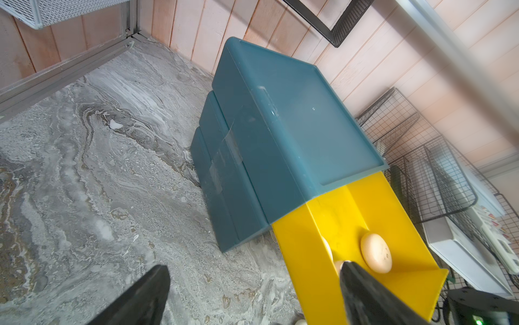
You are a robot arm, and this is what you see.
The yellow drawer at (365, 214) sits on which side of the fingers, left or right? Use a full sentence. Horizontally, the yellow drawer at (365, 214) is offset from the gripper to the right.
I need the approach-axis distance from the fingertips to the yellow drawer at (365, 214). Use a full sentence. Projected onto the approach axis, the distance from the fingertips to the yellow drawer at (365, 214) comes to 161 millimetres.
